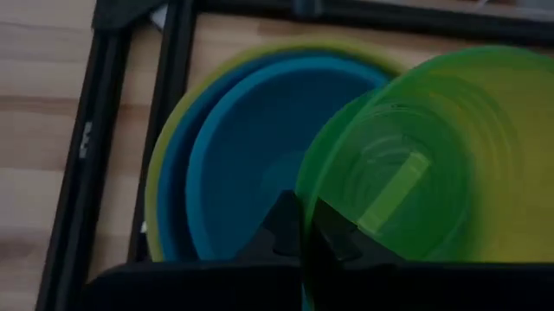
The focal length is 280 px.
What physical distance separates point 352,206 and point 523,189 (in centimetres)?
8.2

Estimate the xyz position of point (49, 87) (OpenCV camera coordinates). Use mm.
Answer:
(-195, -60, 236)

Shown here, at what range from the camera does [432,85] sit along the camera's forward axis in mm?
121

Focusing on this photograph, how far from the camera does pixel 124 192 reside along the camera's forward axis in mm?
223

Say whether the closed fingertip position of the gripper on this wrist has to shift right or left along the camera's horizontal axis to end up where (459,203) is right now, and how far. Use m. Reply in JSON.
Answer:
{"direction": "right", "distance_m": 0.081}

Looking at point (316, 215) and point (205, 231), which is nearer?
point (316, 215)

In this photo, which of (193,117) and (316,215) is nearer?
(316,215)

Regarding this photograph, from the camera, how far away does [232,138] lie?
0.17 m

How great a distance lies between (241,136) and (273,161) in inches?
1.05

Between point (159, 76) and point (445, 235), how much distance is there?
230 millimetres

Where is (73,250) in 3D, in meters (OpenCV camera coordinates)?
(-0.151, 0.068, 0.203)

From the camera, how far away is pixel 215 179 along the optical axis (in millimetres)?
163

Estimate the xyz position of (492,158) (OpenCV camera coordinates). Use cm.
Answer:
(10.4, 0.0, 13.5)

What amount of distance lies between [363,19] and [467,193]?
7.59 inches

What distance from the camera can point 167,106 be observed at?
22.8 centimetres

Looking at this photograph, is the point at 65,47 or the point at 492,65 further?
the point at 65,47

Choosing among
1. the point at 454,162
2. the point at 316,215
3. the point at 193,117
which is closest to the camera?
the point at 316,215

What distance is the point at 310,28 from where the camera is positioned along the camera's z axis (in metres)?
0.27

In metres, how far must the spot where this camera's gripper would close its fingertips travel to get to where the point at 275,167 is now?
0.07

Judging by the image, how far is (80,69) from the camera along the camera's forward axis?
0.24m

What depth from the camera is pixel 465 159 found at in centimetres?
13.8

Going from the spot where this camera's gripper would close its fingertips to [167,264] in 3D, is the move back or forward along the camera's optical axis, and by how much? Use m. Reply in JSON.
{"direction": "back", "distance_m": 0.072}

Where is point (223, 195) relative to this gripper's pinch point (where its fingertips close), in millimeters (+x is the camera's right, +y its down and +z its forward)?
(-43, 3, 55)

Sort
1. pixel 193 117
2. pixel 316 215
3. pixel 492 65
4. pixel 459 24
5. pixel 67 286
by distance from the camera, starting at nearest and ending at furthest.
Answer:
pixel 316 215
pixel 492 65
pixel 193 117
pixel 67 286
pixel 459 24

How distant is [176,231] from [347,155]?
105 mm

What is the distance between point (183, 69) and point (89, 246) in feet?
0.52

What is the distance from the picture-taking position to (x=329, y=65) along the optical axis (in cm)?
16.9
